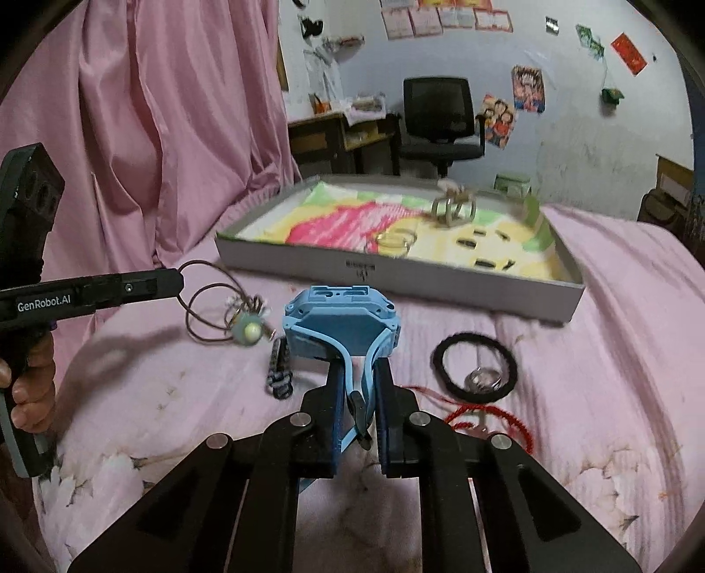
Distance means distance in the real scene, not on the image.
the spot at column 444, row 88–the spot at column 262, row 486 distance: 1954 millimetres.
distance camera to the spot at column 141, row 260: 426 millimetres.
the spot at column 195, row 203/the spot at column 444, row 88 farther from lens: The spot at column 444, row 88.
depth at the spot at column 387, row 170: 1921 millimetres.
